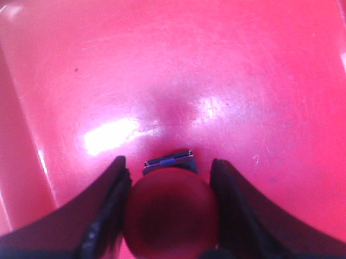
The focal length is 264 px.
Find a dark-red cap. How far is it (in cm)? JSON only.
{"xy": [172, 215], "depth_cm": 9.9}
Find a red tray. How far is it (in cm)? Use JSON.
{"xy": [190, 64], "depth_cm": 17.5}
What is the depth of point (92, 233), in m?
0.066
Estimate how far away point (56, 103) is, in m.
0.175
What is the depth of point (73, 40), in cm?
17.6
